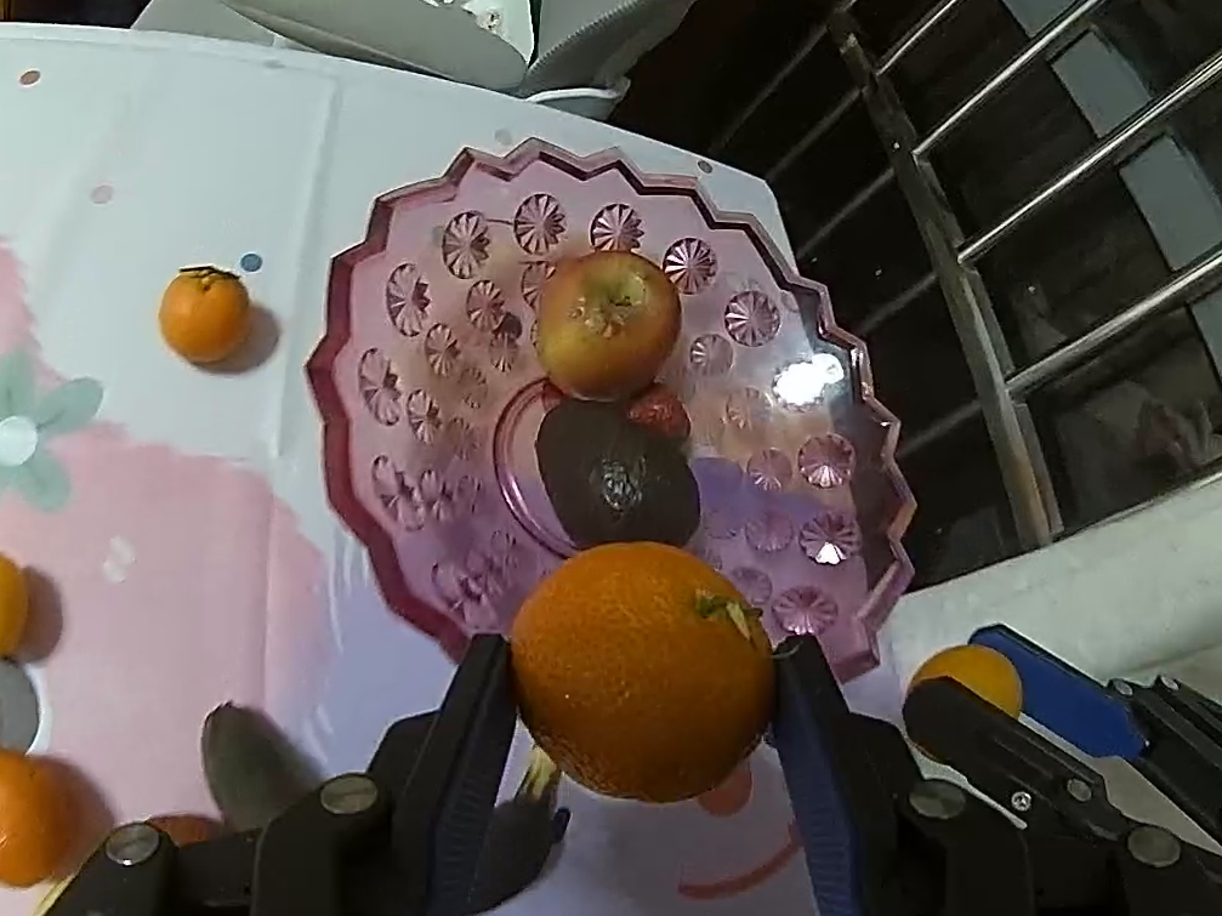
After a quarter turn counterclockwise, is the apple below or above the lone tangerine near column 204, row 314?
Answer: above
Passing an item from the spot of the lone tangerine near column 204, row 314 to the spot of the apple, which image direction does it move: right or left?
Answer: right
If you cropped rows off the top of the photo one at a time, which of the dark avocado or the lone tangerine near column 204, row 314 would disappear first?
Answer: the lone tangerine
